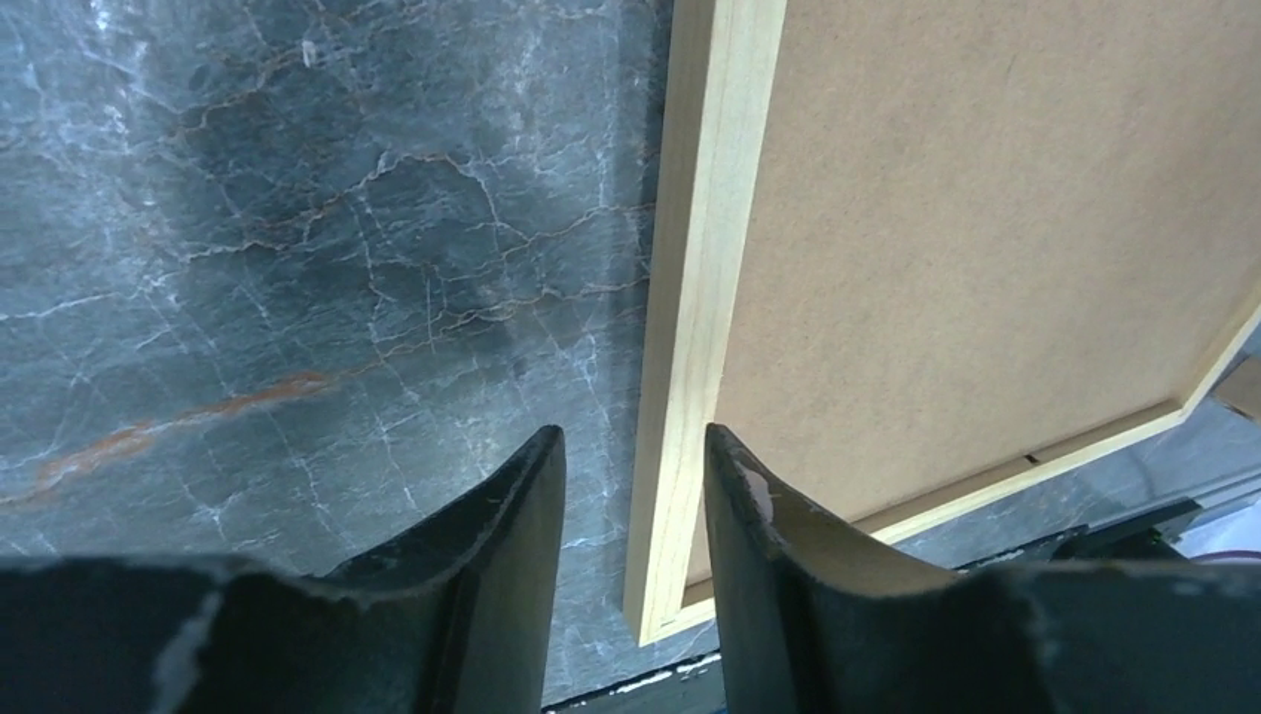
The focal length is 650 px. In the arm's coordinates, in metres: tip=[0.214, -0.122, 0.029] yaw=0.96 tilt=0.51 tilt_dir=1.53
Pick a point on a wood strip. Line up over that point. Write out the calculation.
Wood strip: at (724, 43)
Spot straight below the gripper: (594, 384)
Error right in the picture ≈ 0.021 m
Error up in the picture ≈ 0.082 m
Picture right, in the arm's axes = (cos(yaw), sin(yaw)) = (cos(0.96), sin(0.96)) = (0.574, 0.819)
Picture up, in the arm's axes = (-sin(yaw), cos(yaw)) = (-0.819, 0.574)
Move = error right × picture right + error up × picture up = 0.021 × (0.574, 0.819) + 0.082 × (-0.819, 0.574) = (-0.055, 0.064) m
New position = tip + move = (0.214, -0.122) + (-0.055, 0.064) = (0.159, -0.058) m
Distance to move = √((-0.055)² + 0.064²) = 0.084 m
Lined up before the move (within 0.02 m)? 0.084 ≥ 0.02, so no
